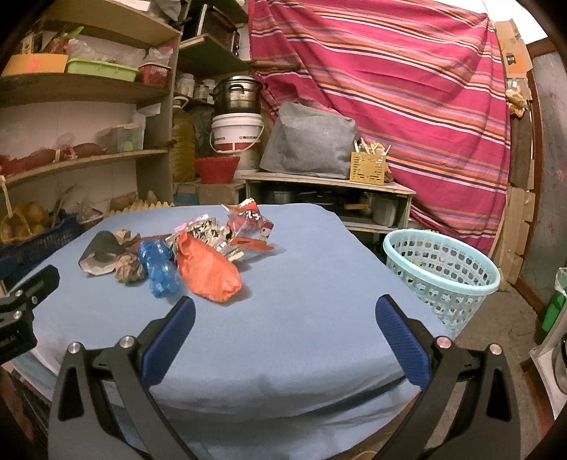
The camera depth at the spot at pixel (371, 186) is 822 mm.
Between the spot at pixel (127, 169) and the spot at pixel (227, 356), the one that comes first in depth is the spot at pixel (227, 356).
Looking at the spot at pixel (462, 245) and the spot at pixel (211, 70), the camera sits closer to the spot at pixel (462, 245).
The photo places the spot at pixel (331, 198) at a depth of 1026 mm.
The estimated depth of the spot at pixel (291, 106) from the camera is 980 mm.
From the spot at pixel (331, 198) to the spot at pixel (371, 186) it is 240 mm.
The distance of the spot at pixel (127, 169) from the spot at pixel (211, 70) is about 840 mm.
